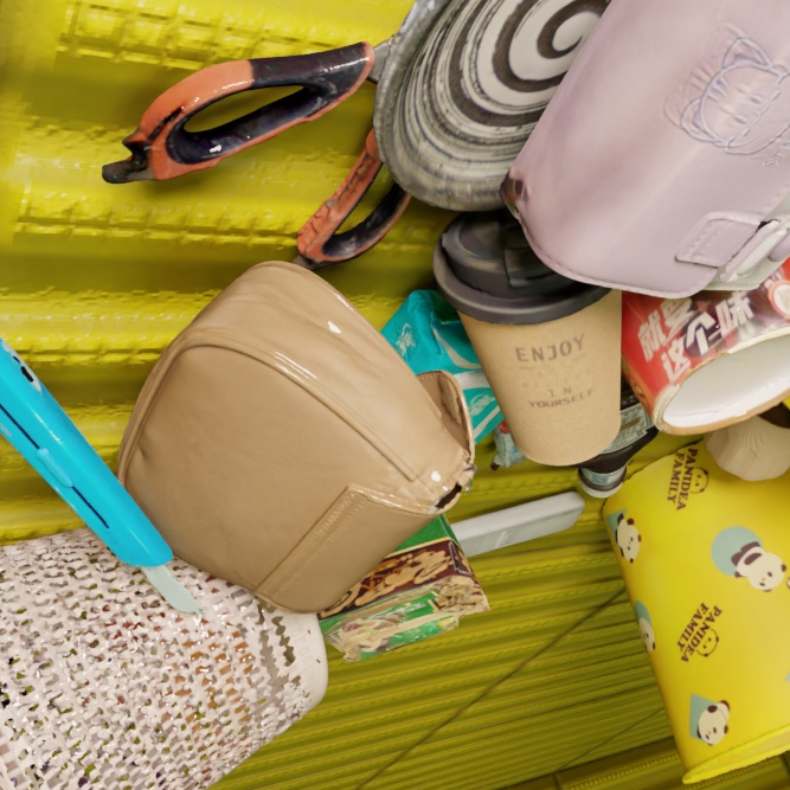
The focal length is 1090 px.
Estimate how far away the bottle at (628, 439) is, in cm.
79.7
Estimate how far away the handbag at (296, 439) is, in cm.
54.1
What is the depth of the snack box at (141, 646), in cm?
85.8
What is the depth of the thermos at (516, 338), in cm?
53.6
